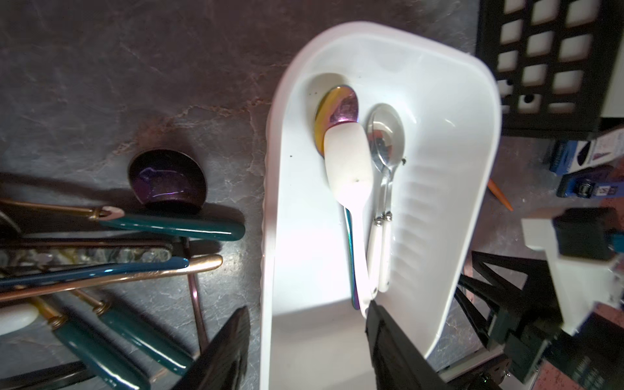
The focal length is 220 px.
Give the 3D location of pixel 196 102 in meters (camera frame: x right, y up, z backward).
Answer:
(-0.072, 0.054, -0.138)

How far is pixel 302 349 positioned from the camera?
20.5 cm

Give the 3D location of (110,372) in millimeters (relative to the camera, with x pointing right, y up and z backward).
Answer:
(-139, -117, -152)

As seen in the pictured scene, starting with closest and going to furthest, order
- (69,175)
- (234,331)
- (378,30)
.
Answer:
(234,331), (378,30), (69,175)

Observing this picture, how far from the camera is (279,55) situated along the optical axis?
0.15 meters

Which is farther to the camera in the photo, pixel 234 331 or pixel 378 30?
pixel 378 30

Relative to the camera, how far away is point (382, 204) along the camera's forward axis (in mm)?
210

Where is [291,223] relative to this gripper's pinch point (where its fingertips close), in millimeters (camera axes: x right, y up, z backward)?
(-16, 27, -88)

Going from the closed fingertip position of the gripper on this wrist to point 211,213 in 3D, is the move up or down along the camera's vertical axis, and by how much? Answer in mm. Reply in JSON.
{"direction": "up", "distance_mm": 37}

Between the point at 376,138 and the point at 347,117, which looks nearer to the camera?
the point at 347,117

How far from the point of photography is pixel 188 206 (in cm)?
14.0

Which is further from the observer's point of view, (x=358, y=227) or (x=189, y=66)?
(x=358, y=227)

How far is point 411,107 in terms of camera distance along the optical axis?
190mm

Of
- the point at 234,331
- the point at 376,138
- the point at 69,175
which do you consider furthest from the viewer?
the point at 376,138

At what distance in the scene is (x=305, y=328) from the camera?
218 mm

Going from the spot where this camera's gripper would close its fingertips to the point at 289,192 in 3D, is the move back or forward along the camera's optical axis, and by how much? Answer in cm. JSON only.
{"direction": "forward", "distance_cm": 8.0}

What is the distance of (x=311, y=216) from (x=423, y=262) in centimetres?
12.2

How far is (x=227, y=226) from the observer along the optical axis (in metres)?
0.15

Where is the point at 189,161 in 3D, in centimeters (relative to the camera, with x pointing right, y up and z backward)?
(-6.9, 1.7, -12.5)

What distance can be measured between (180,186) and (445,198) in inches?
8.06

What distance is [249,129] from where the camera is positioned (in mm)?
154

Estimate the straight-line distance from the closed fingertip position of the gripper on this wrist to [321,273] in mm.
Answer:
118

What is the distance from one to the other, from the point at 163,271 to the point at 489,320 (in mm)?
297

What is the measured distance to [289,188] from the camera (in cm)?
17.5

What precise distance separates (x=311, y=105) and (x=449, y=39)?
0.15m

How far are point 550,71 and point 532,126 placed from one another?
0.131 feet

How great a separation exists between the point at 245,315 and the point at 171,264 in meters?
0.08
